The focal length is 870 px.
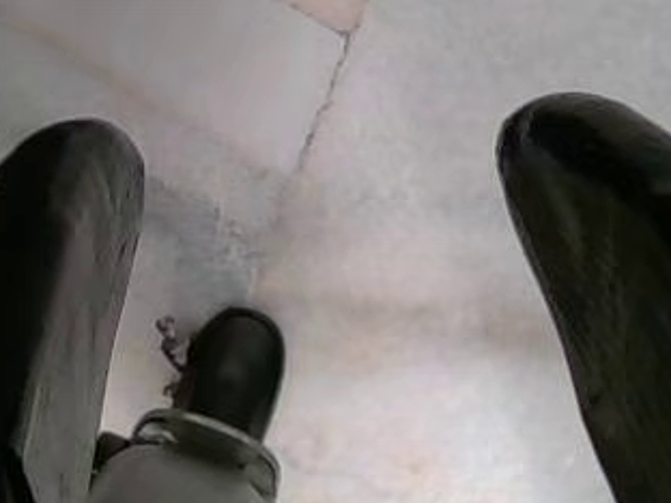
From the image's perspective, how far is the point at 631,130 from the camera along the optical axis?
0.296 feet

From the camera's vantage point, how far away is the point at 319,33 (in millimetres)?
635

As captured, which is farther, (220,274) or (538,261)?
(220,274)

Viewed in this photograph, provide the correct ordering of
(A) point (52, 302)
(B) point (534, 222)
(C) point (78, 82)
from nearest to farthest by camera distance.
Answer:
(A) point (52, 302)
(B) point (534, 222)
(C) point (78, 82)

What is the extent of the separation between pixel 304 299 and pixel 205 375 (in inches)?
3.59

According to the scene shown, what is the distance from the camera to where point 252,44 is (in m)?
0.632

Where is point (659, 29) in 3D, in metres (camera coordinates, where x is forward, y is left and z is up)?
(0.655, -0.230, 0.162)

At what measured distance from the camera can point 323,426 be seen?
66.7 cm

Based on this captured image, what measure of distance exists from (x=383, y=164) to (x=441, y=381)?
16.3 cm

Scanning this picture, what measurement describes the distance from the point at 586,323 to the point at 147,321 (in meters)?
0.586

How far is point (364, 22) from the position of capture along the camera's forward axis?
2.089ft

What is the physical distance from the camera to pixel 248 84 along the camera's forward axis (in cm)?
63.5

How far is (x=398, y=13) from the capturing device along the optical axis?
63.8 centimetres

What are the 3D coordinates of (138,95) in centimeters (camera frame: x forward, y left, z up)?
(63.0, 14.6, 11.5)

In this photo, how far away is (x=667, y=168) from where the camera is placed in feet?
0.268

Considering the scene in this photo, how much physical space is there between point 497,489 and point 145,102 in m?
0.381

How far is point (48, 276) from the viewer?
6.9 centimetres

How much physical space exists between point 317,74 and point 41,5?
212mm

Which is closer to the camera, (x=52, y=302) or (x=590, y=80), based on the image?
(x=52, y=302)

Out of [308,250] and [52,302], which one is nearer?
[52,302]

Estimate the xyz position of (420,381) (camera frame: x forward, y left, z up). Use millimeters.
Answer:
(668, -59, -93)

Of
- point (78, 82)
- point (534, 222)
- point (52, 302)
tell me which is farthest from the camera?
point (78, 82)

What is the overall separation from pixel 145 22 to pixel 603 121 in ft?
1.898
